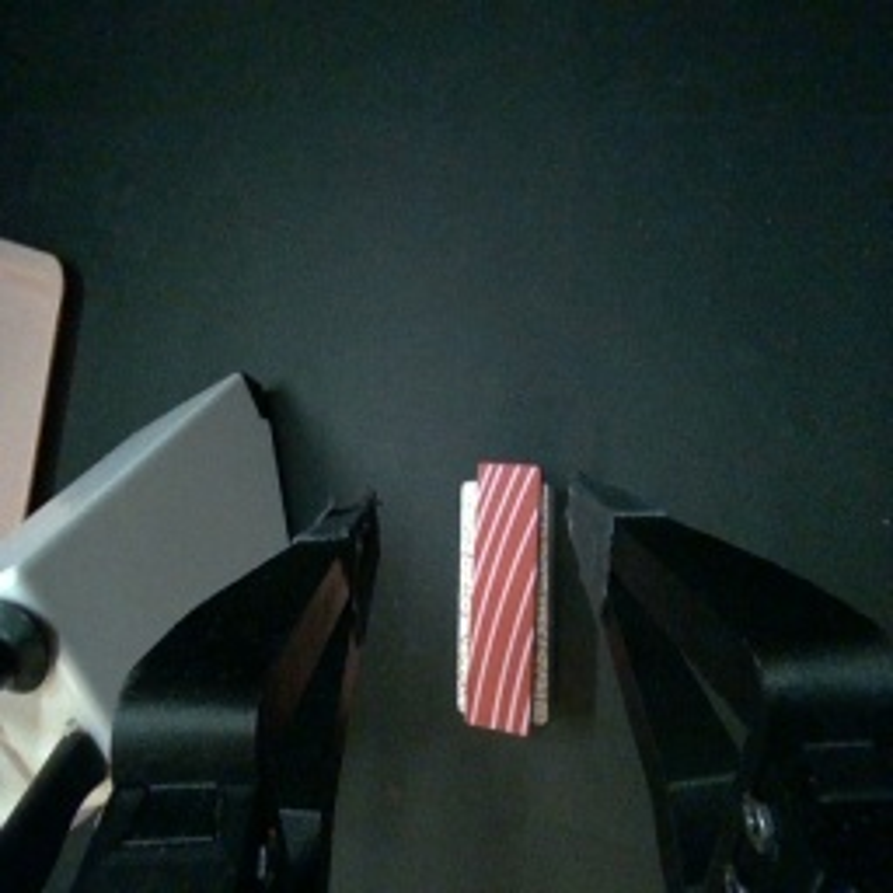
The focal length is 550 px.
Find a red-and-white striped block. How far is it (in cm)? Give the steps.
Pixel: (514, 594)
Edges: (476, 597), (536, 600)
Span in the image = √((536 − 476)² + (600 − 597)²) = 60 px
Actual span ≈ 2.0 cm
Depth = focal length × actual span / span in the image = 550 × 2.0 / 60 = 18.3 cm
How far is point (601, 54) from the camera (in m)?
0.230
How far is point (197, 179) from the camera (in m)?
0.302
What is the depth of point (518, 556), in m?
0.190
